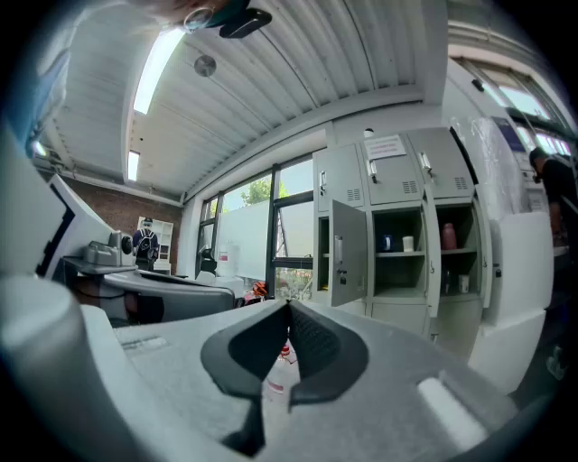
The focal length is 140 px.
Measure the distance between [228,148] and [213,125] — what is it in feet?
1.706

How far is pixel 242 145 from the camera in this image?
2052 millimetres

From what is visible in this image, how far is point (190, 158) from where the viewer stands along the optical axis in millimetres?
2161

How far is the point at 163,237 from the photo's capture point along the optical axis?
10.253ft

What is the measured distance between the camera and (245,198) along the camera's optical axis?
2547mm

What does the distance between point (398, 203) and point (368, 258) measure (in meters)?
0.313

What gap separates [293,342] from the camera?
0.095 meters

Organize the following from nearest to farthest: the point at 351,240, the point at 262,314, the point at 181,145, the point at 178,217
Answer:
the point at 262,314 → the point at 351,240 → the point at 181,145 → the point at 178,217

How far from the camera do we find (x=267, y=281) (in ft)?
5.947

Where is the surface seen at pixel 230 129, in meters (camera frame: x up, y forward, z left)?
(1.526, 1.683, 0.892)

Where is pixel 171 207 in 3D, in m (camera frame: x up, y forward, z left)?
(0.716, 3.344, 3.610)

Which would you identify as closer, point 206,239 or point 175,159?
point 175,159

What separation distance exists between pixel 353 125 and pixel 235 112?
4.963 feet

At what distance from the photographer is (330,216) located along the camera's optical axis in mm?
520

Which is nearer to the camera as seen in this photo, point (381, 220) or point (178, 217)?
point (381, 220)

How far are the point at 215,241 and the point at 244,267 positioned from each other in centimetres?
116.1

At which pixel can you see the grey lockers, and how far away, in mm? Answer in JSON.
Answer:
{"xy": [409, 185], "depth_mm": 533}

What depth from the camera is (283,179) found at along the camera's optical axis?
2.094 meters
